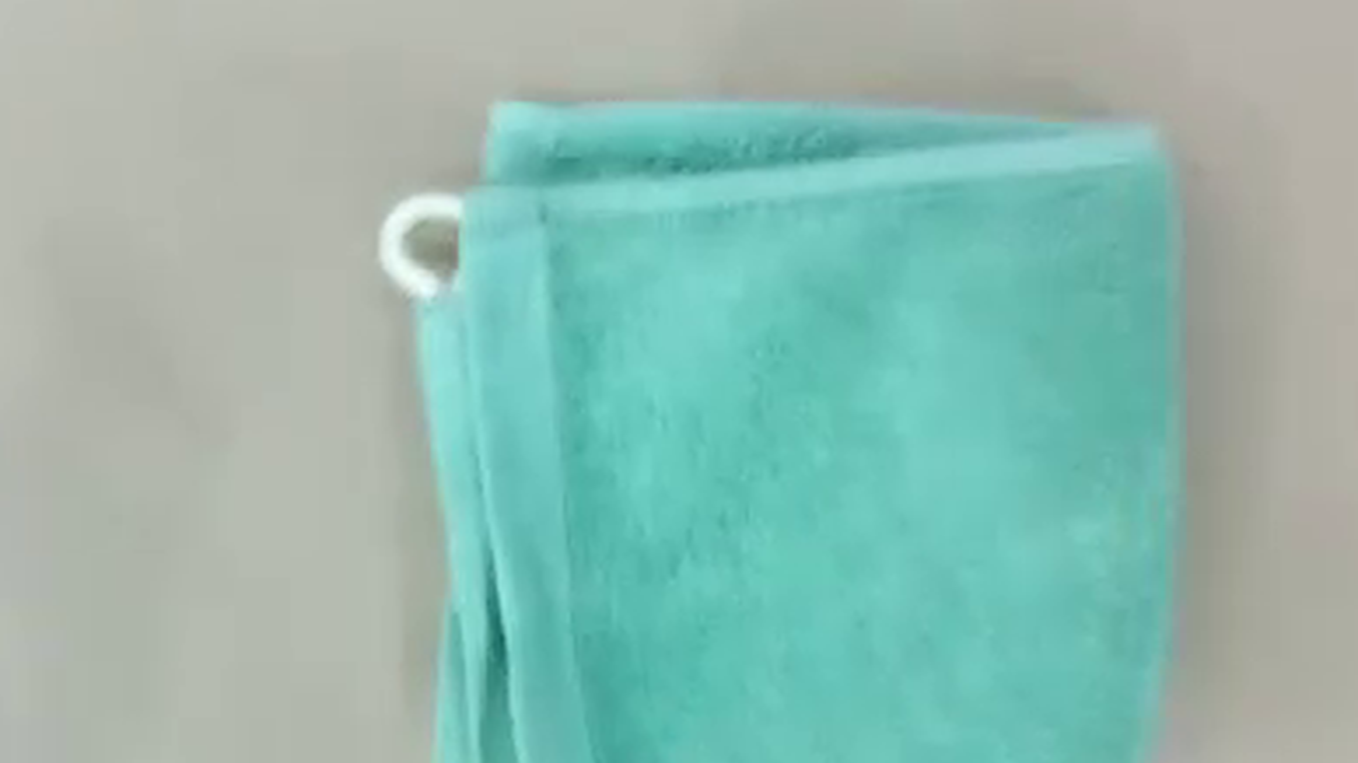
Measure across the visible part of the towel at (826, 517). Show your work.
Actual size ≈ 18.4 cm
Edge pixels: (446, 517), (1181, 517)
Apparent size = 1181 - 446 = 735 px
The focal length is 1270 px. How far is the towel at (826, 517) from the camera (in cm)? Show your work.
Distance from the camera = focal length · actual size / apparent size = 1270 · 18.4 / 735 = 31.8 cm
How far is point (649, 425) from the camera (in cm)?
30.5
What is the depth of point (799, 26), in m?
0.277
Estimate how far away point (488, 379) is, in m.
0.312
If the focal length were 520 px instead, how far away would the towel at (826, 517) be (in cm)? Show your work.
Distance from the camera = focal length · actual size / apparent size = 520 · 18.4 / 735 = 13.0 cm
